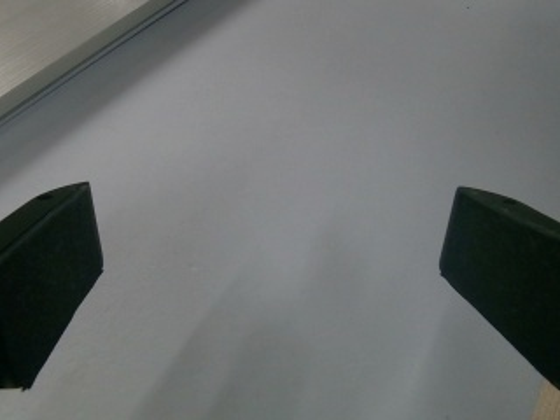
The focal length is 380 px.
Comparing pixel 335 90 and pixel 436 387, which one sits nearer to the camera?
pixel 436 387

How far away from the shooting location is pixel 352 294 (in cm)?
14.7

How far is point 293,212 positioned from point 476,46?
165 millimetres

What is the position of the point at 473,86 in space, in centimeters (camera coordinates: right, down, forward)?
(10.5, -6.7, 21.7)

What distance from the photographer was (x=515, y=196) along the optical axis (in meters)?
0.175

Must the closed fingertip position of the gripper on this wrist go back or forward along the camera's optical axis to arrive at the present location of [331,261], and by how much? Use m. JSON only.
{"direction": "forward", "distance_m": 0.043}

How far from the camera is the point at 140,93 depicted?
21.2 centimetres

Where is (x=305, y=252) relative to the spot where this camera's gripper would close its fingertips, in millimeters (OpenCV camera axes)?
(11, 15, 45)

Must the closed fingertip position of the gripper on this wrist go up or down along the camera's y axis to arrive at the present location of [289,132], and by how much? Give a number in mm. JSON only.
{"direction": "up", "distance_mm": 42}

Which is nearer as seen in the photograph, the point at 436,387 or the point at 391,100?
the point at 436,387

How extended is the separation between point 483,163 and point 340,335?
4.31 inches

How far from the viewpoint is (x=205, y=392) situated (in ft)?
0.412

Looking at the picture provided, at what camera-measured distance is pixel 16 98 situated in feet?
0.641

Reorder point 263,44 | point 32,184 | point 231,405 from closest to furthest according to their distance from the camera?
point 231,405 < point 32,184 < point 263,44

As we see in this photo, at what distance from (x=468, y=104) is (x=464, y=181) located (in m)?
0.054

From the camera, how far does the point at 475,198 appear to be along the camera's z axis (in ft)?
0.294

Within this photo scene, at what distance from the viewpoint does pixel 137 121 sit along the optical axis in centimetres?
20.0

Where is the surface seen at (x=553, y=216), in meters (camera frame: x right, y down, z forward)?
(0.114, 0.003, 0.169)

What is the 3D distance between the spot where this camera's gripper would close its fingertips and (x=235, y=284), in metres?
0.048

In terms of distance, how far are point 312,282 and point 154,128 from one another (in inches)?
4.59

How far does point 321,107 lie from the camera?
20.6 centimetres

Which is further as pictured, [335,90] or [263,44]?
[263,44]

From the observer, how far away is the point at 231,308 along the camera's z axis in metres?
0.143

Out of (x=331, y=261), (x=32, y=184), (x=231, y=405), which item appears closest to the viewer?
(x=231, y=405)

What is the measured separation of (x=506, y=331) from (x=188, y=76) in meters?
0.201

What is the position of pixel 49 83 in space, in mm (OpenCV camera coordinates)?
(-133, -73, 207)

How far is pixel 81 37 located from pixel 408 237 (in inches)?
8.50
